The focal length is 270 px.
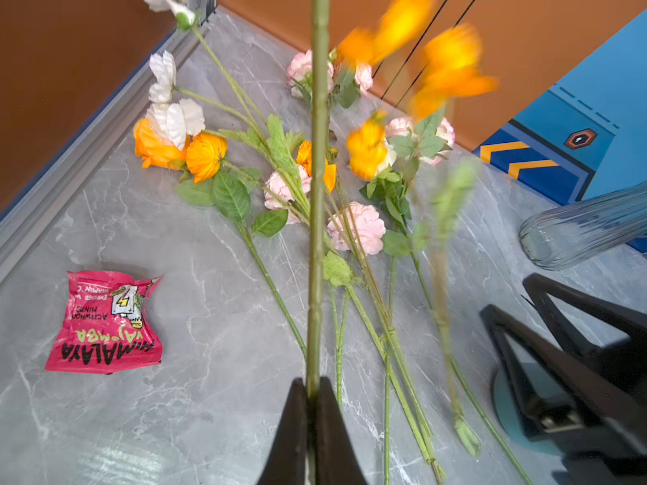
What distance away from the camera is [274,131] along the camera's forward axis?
287mm

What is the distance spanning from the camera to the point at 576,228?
468 millimetres

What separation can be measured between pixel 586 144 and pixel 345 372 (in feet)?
2.099

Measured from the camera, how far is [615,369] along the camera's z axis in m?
0.195

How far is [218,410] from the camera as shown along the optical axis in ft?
0.859

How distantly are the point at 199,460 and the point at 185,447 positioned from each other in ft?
0.054

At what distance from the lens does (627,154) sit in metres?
0.562

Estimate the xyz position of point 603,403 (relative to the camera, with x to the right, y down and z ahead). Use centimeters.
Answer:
(14.2, 7.7, 14.7)

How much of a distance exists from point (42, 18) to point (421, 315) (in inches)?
20.66

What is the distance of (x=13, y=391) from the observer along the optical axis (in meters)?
0.211

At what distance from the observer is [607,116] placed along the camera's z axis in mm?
512

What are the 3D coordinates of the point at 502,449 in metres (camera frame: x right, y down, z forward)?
(0.231, 0.251, 0.368)

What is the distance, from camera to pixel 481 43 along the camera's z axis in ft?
1.510

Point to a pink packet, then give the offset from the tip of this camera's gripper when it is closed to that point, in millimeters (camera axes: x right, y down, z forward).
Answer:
(105, 323), offset (-190, 19, 140)

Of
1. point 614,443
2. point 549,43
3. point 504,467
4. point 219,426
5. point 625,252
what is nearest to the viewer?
point 614,443

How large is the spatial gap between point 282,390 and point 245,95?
38.8 centimetres

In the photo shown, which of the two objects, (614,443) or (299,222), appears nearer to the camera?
(614,443)

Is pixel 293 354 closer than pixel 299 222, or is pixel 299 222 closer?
pixel 293 354
